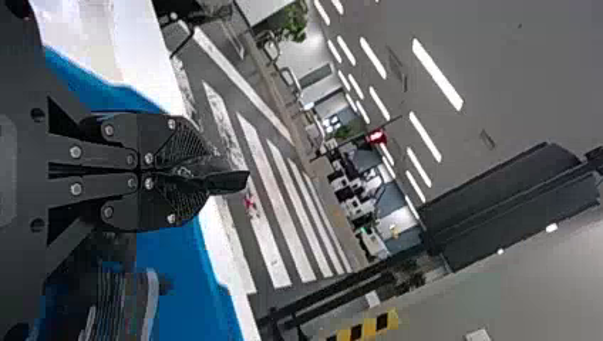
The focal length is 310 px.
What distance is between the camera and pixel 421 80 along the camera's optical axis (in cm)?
516.9

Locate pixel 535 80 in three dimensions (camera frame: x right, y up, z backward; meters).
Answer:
(2.006, 0.779, -2.680)

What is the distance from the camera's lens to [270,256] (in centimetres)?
269.6

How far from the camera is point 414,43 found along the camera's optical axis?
4.62 m

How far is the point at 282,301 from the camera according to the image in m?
2.48

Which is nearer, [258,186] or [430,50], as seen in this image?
[258,186]

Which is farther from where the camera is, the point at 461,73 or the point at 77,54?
the point at 461,73

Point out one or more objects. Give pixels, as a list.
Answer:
- black packet (229, 182)

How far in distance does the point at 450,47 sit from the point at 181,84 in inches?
124.54

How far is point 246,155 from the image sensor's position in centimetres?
339.4

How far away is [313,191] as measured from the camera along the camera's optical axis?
21.631 feet

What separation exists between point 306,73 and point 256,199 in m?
5.85

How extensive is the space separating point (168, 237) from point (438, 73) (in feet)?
15.60

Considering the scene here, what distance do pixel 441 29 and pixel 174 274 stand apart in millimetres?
4288

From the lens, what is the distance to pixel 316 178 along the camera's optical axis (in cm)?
732.4

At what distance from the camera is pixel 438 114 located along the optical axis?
518.9 cm

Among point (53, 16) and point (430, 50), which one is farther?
point (430, 50)

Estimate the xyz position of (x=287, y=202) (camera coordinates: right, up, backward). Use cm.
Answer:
(-24.6, -44.9, -415.1)
